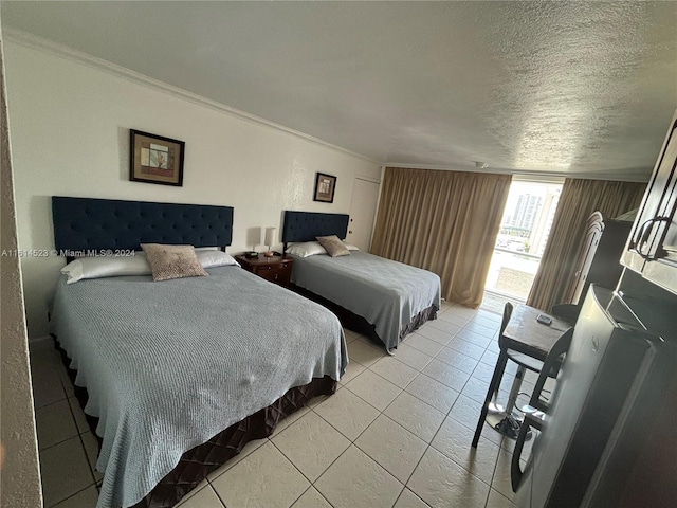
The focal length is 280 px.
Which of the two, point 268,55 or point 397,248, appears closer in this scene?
point 268,55

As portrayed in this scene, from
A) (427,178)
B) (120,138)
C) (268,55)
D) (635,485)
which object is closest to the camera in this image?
(635,485)

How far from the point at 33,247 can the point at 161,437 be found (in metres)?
1.98

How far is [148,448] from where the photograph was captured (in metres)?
1.18

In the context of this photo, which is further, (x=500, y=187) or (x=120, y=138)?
(x=500, y=187)

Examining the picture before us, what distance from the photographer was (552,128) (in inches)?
86.4

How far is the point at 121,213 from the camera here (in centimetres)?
246

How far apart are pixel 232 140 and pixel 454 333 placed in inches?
141

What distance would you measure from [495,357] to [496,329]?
0.83 m

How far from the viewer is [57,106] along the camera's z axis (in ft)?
6.73

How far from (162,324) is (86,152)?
5.50 ft

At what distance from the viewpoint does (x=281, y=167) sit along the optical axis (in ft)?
12.0

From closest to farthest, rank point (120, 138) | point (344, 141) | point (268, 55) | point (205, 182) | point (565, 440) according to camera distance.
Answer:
point (565, 440)
point (268, 55)
point (120, 138)
point (205, 182)
point (344, 141)

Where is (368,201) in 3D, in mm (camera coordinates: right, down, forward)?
(584, -1015, 5387)

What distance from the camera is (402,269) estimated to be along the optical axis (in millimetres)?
3846

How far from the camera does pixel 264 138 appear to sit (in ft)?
11.1

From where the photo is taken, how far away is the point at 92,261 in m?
2.21

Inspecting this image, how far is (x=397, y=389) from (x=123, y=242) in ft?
9.09

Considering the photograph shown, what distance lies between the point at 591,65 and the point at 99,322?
113 inches

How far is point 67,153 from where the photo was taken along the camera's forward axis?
2.14m

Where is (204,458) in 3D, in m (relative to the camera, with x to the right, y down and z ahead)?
(-0.71, 1.09, 1.48)

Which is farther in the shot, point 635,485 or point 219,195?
point 219,195

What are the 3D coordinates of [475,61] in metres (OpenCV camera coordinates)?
(0.69, -0.97, 1.41)
